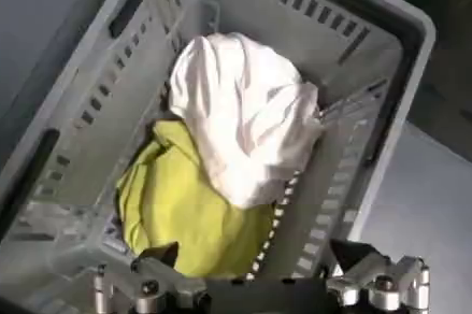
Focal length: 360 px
### is the white cloth seen at x=243, y=100 thinner than 0.32 m across
Yes.

